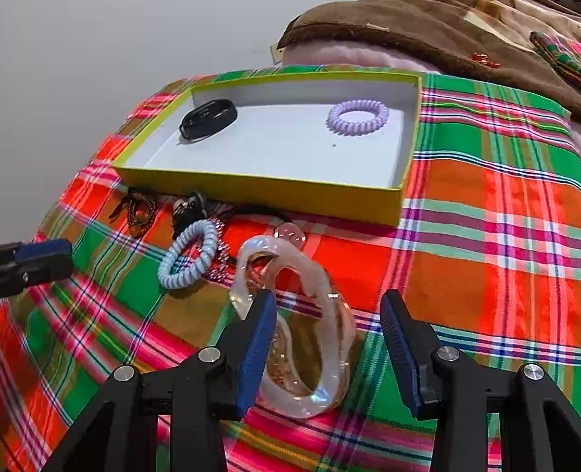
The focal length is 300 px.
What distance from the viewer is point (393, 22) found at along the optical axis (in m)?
0.383

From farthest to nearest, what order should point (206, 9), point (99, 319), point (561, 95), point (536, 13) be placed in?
point (206, 9), point (536, 13), point (561, 95), point (99, 319)

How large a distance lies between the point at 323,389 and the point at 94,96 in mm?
1026

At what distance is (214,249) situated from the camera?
180 millimetres

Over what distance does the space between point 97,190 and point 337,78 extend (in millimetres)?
301

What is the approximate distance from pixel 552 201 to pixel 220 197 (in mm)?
248

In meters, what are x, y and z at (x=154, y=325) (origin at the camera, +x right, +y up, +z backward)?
(-0.092, -0.059, -0.177)

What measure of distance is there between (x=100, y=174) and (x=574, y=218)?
48.7 centimetres

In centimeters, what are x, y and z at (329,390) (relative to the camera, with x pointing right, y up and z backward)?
(1.4, -6.2, -10.7)

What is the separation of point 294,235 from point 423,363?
0.124 metres

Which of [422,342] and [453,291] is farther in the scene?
[453,291]

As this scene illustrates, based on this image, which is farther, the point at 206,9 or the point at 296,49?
the point at 206,9

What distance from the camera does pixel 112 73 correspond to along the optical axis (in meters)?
0.720

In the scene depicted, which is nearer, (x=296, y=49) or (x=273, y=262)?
(x=273, y=262)

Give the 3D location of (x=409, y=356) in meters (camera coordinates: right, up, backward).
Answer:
(0.033, -0.035, -0.075)

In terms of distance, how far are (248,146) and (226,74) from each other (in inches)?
8.84

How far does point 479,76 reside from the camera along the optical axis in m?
0.307

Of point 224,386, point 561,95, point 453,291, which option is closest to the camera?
point 224,386

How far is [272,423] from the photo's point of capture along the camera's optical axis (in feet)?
0.419

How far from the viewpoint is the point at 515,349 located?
0.109m

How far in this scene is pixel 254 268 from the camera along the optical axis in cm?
16.0

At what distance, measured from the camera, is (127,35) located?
2.219ft

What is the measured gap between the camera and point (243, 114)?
306 millimetres
